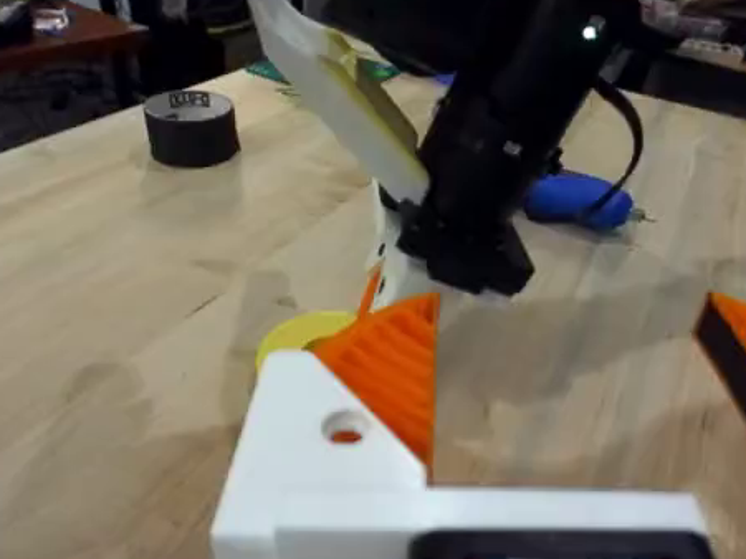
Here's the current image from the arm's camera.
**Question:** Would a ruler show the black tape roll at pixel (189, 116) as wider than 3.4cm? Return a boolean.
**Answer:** True

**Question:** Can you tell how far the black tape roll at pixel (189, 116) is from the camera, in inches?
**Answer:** Its depth is about 22.6in.

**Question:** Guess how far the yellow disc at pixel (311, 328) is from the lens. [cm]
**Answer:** 39.3cm from the camera.

